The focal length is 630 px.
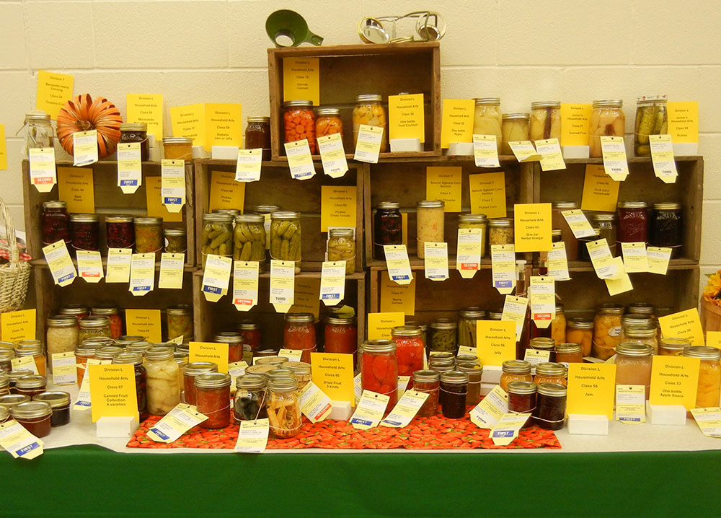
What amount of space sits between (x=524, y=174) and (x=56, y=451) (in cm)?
187

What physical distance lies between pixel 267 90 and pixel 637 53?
1.53 meters

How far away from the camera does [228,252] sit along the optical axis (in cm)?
237

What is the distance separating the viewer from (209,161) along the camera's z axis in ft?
7.88

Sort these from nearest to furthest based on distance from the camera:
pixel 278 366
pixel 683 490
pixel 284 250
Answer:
pixel 683 490 → pixel 278 366 → pixel 284 250

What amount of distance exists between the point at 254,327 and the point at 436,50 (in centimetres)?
131

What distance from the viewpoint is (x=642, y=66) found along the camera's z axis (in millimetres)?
2564

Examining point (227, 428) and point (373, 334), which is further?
point (373, 334)

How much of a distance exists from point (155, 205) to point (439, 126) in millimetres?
1239

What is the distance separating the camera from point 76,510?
1.63 m

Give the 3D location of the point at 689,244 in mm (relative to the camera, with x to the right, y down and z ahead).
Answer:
(1286, -55, 2449)

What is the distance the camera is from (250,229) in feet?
7.68

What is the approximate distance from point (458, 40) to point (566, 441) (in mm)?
1634

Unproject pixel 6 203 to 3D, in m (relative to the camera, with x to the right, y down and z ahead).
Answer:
(-1.55, -0.24, 2.74)

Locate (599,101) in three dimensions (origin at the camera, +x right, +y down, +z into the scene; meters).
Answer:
(0.92, -0.61, 2.41)

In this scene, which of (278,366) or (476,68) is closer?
(278,366)

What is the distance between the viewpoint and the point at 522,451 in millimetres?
1643

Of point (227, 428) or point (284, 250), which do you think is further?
point (284, 250)

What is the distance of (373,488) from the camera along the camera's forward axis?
1.64 metres

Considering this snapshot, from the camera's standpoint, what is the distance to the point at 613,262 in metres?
2.40

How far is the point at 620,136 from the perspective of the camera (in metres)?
2.43

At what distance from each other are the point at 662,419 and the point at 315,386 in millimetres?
1028

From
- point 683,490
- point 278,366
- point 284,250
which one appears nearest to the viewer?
point 683,490
